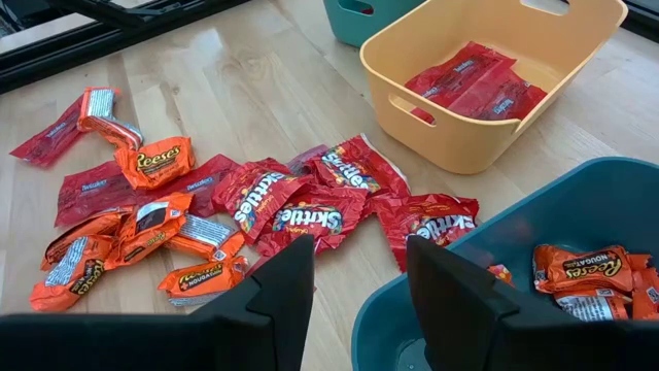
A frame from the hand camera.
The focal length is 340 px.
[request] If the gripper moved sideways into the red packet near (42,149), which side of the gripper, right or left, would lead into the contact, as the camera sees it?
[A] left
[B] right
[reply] [A]
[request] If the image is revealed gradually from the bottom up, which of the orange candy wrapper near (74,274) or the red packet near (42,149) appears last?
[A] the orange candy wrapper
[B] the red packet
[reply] [B]
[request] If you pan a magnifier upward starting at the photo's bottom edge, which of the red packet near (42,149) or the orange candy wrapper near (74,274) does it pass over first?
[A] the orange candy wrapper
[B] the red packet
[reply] [A]
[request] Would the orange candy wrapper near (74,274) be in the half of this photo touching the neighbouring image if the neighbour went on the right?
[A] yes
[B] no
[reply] [B]
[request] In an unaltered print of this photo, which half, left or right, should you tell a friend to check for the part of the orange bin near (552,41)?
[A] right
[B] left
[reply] [A]
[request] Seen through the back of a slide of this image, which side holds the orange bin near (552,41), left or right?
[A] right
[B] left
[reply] [B]
